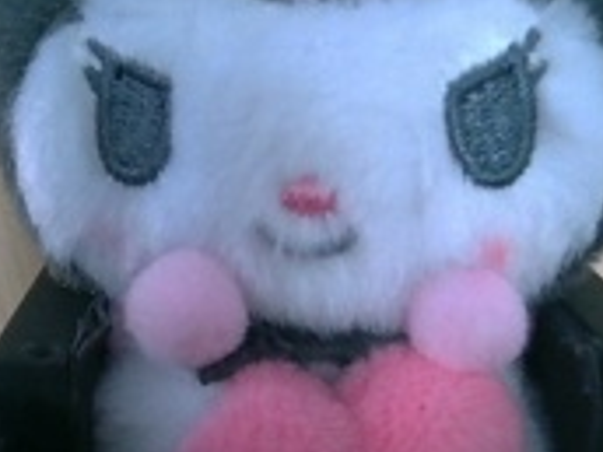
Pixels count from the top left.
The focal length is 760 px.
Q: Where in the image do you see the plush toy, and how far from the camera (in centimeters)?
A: <320, 190>, 7 centimetres
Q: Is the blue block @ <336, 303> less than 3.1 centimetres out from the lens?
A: not in view
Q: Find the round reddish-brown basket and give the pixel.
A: round reddish-brown basket not found
